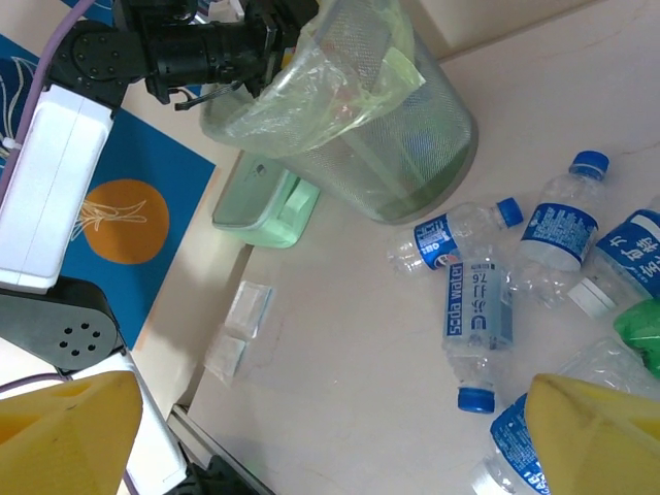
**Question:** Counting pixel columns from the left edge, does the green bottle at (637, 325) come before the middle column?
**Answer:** no

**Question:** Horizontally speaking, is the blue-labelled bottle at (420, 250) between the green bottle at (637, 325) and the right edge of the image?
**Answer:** no

